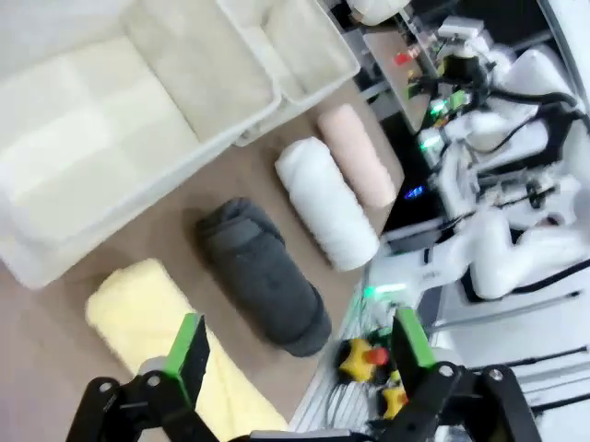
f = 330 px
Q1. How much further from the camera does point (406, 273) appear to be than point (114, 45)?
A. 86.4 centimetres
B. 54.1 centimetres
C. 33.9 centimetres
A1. B. 54.1 centimetres

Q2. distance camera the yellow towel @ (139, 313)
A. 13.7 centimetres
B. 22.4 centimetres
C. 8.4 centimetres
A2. B. 22.4 centimetres

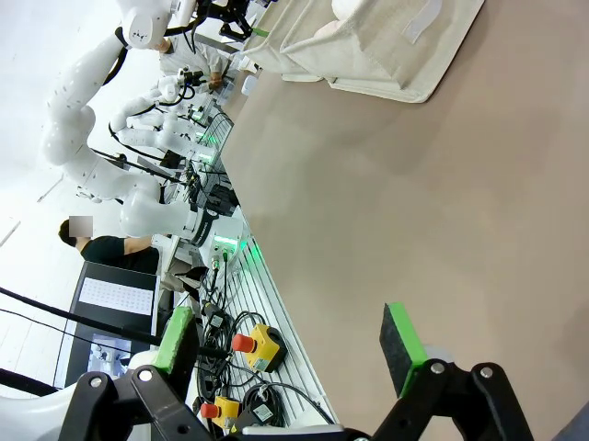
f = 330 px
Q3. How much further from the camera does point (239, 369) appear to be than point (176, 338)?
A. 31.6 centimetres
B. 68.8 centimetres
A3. B. 68.8 centimetres

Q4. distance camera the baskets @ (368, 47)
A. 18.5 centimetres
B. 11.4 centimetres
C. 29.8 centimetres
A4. C. 29.8 centimetres

